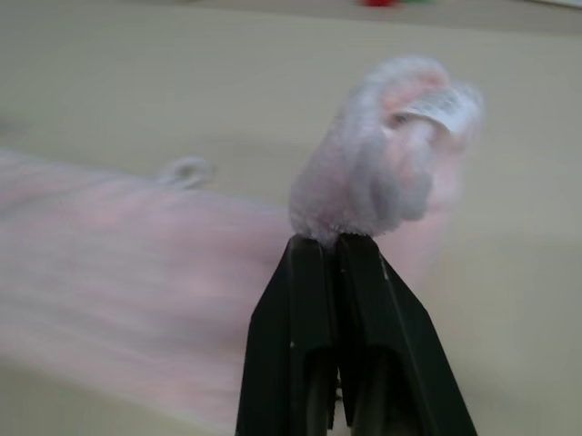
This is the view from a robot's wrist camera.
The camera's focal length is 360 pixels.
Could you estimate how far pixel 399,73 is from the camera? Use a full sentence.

Pixel 399,73 sits 9.1 cm from the camera.

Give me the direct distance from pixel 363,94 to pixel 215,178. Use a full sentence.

Pixel 363,94 and pixel 215,178 are 16.2 cm apart.

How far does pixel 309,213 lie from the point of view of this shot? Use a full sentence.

Relative to the camera, pixel 309,213 sits at a depth of 8.0 cm.

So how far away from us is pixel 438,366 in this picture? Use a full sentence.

The distance between the lens and pixel 438,366 is 5.9 cm.

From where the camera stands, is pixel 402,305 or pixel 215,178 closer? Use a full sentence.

For pixel 402,305 versus pixel 215,178, closer to the camera is pixel 402,305.

